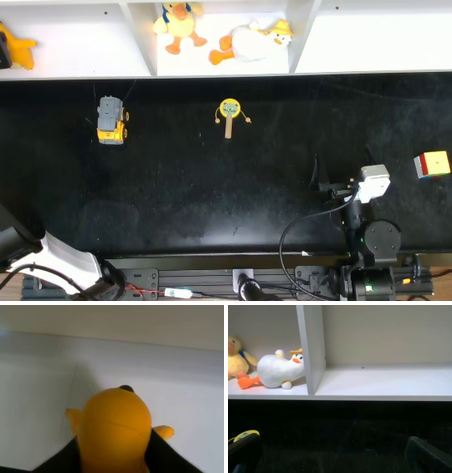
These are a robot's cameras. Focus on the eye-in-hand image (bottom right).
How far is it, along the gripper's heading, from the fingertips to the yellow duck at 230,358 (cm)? 32.2cm
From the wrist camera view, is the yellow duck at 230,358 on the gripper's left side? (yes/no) yes
